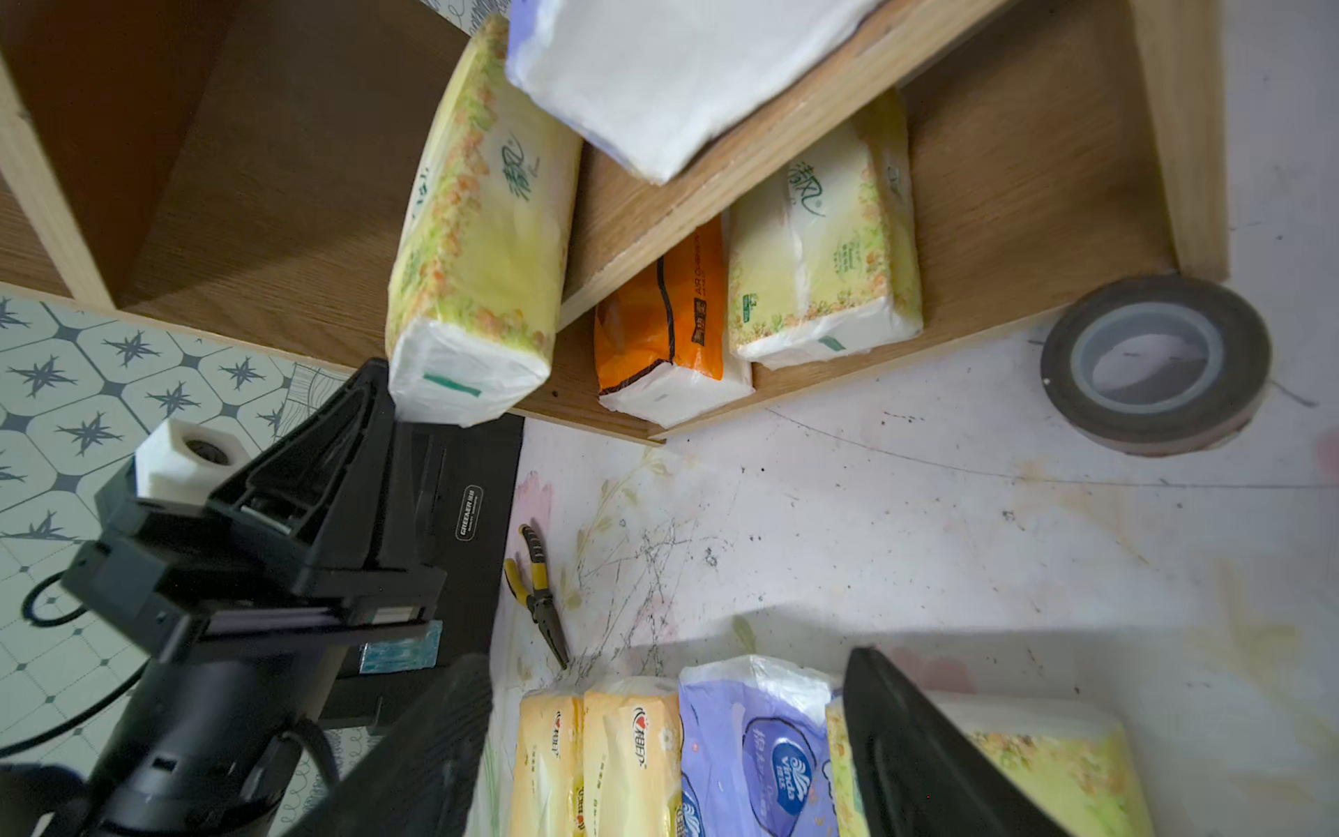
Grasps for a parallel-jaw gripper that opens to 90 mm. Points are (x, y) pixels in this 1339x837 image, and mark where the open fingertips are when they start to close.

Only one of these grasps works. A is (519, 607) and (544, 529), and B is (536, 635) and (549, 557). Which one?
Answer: A

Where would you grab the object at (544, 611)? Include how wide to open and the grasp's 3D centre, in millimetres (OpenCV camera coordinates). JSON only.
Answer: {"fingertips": [[527, 617], [552, 573]], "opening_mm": 65, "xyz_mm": [-131, 183, 496]}

